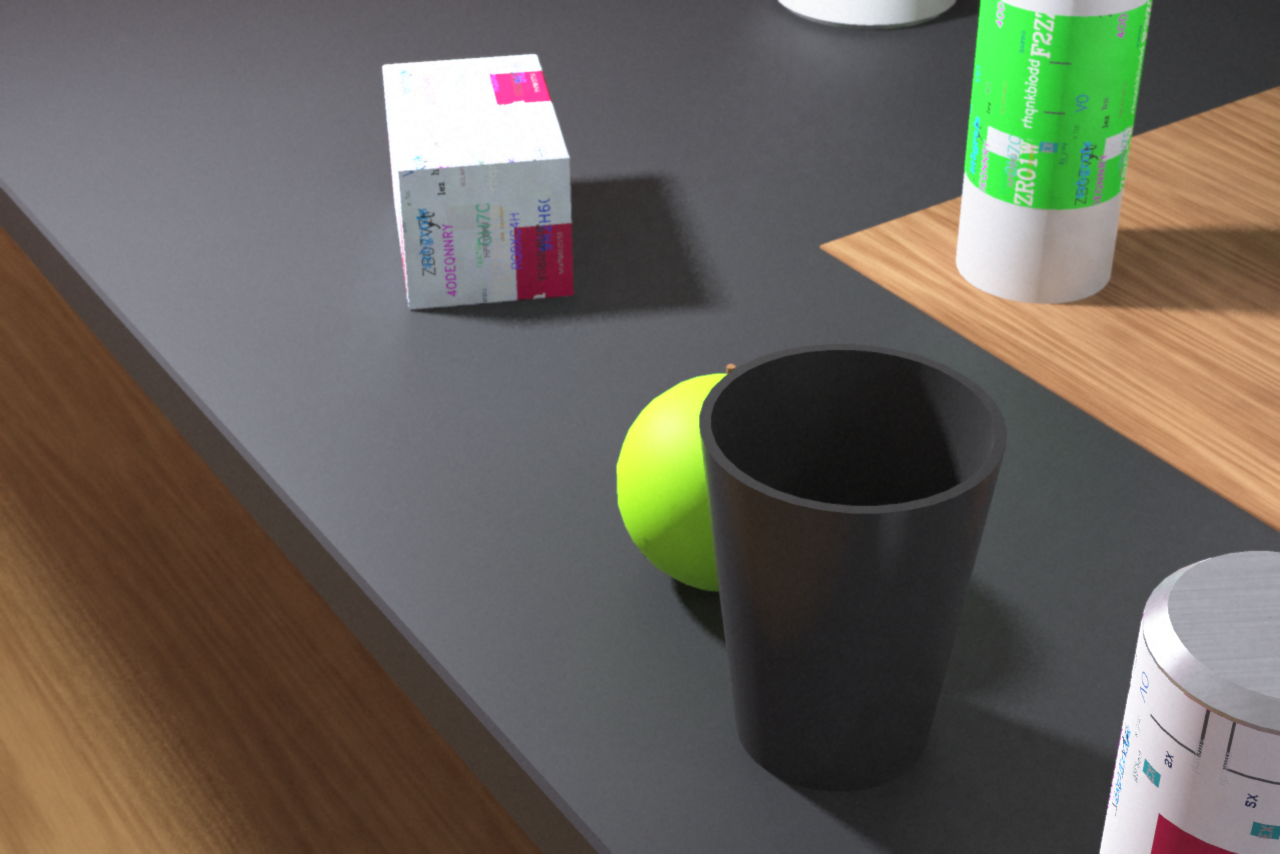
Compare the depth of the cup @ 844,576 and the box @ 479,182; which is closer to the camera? the cup
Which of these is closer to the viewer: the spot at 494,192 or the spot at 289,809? the spot at 494,192
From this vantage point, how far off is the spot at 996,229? 72 centimetres
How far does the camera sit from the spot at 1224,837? 36 centimetres
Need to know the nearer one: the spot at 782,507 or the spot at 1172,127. the spot at 782,507
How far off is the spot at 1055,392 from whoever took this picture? 67 centimetres
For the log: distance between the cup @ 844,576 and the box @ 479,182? 29 centimetres
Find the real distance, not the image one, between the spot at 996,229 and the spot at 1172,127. 19 centimetres
